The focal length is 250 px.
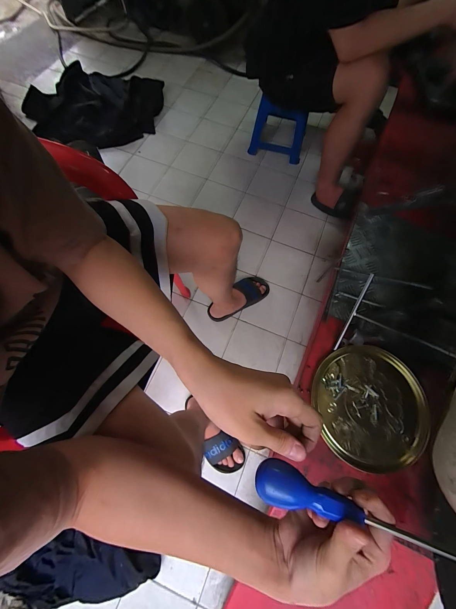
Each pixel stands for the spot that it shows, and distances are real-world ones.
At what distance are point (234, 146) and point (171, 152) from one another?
0.33 metres

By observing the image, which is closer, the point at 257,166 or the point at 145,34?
the point at 257,166

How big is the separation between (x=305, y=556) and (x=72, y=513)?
23.2cm

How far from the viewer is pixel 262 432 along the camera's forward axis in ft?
0.70

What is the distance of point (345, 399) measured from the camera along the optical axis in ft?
1.86

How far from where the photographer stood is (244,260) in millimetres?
1110

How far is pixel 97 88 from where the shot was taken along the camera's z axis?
132.8 cm

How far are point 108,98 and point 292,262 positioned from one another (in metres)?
1.29

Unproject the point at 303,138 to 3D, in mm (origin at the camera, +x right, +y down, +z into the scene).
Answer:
(409, -903, 1359)

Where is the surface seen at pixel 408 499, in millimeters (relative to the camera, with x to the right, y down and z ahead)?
(382, 411, 528)

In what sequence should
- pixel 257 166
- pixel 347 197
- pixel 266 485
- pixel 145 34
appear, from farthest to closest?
pixel 145 34
pixel 257 166
pixel 347 197
pixel 266 485

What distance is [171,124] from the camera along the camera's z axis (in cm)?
138.6

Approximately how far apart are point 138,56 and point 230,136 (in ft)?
2.92

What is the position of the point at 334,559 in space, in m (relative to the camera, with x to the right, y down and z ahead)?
(0.088, 0.210, 0.206)

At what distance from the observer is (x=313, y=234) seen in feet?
3.73

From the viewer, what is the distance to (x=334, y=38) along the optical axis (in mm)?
702

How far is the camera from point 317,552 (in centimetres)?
21.9

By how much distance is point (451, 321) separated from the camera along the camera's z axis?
0.63 metres

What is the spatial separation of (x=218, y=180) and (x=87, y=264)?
42.62 inches

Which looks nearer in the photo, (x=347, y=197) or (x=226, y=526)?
(x=226, y=526)

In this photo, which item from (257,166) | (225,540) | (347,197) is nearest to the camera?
(225,540)

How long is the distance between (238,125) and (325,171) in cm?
64.6

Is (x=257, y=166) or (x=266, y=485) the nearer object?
(x=266, y=485)
